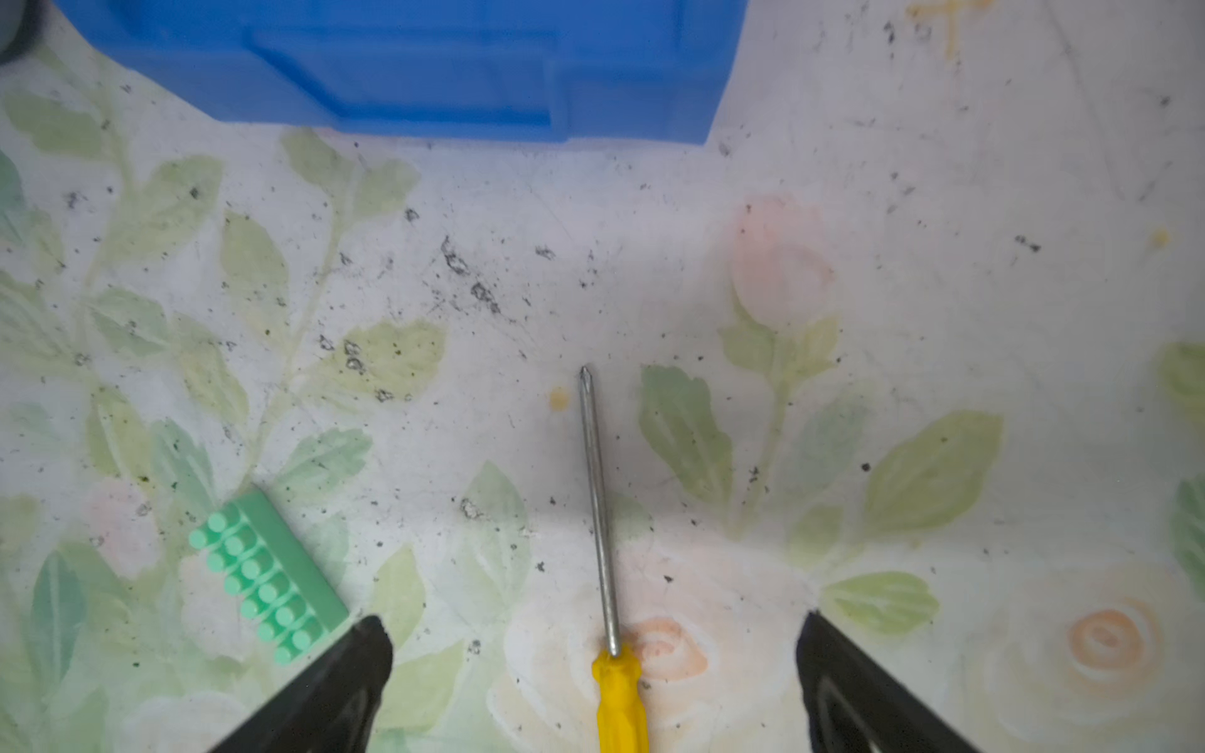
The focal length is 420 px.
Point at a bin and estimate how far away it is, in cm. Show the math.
Position in the image: (457, 64)
Edge pixels: (137, 72), (731, 72)
Apparent size = 731 - 137 = 594 px
Actual size ~ 14.8 cm
Depth = focal length * actual size / apparent size = 420 * 14.8 / 594 = 10.5 cm
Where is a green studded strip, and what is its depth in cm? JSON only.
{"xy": [267, 573], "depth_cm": 15.3}
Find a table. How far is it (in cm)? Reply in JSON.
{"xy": [978, 261], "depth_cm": 13.8}
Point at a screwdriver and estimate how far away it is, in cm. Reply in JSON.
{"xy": [606, 554], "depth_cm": 15.4}
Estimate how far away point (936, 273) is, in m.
0.14
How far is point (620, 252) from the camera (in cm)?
14.8
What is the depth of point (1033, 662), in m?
0.15
